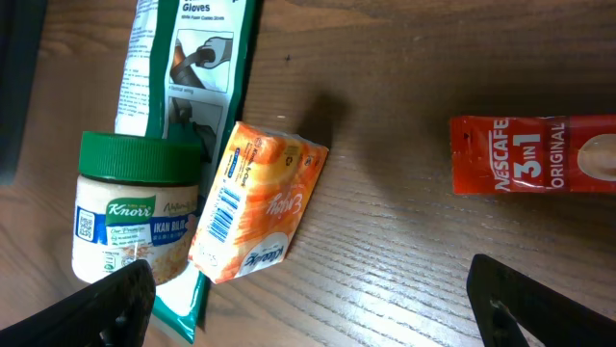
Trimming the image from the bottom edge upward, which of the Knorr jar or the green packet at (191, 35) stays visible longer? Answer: the green packet
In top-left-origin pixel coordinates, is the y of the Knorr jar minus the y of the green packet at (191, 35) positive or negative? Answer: positive
